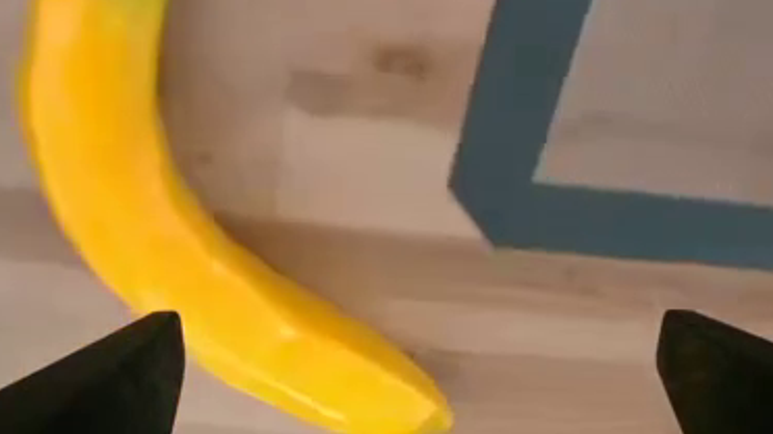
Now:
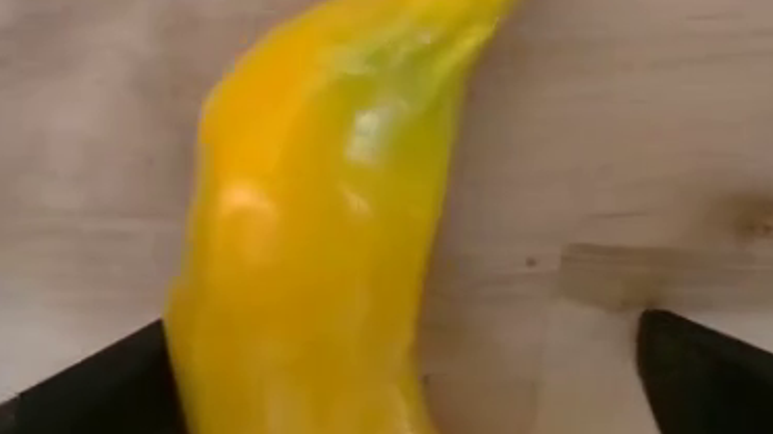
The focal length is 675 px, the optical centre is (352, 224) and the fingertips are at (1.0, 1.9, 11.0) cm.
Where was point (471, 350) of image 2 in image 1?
[237, 137]
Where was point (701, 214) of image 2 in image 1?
[361, 56]
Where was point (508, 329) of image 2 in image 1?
[259, 123]
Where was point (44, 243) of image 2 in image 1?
out of view
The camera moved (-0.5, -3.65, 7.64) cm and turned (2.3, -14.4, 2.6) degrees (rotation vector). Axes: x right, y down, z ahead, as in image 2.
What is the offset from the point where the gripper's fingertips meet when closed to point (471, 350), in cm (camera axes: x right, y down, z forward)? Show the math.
Same point in image 1: (237, 137)
Lens distortion: small
With the camera's turn undone = (237, 137) rotated by (-2.3, 14.4, -2.6) degrees = (405, 167)
Shift in y = 167 - 350 = -183 px
Pixels from centre = 167 - 224 = -57 px
Depth = (focal length × move down - pixels from centre × move ahead) / shift = (675 × (-3.65) - (-57) × 7.64) / (-183) = (-2463.75 - (-435.48)) / (-183) = -2028.27 / (-183) = 11.1 cm
Right of the camera = (x - centre x) × depth / focal length = (471 - 352) × 11.1 / 675 = 2.0 cm
Down from the camera = (y - centre y) × depth / focal length = (350 - 224) × 11.1 / 675 = 2.1 cm
From the fingertips = (right, down, depth) - fingertips = (2.0, 2.1, 11.1) - (1.0, 1.9, 11.0) = (1.0, 0.2, 0.1) cm
Between the fingers? yes
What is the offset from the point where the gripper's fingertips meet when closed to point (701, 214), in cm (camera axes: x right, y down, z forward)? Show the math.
Same point in image 1: (361, 56)
Lens distortion: small
With the camera's turn undone = (361, 56) rotated by (-2.3, 14.4, -2.6) degrees = (527, 75)
Shift in x = 527 - 701 = -174 px
Pixels from centre = 527 - 352 = 175 px
Depth = (focal length × move right - pixels from centre × move ahead) / shift = (675 × (-0.5) - 175 × 7.64) / (-174) = (-337.5 - 1337) / (-174) = -1674.5 / (-174) = 9.6 cm
Right of the camera = (x - centre x) × depth / focal length = (701 - 352) × 9.6 / 675 = 5.0 cm
Down from the camera = (y - centre y) × depth / focal length = (214 - 224) × 9.6 / 675 = -0.1 cm
From the fingertips = (right, down, depth) - fingertips = (5.0, -0.1, 9.6) - (1.0, 1.9, 11.0) = (4.0, -2.0, -1.4) cm
Between the fingers? no
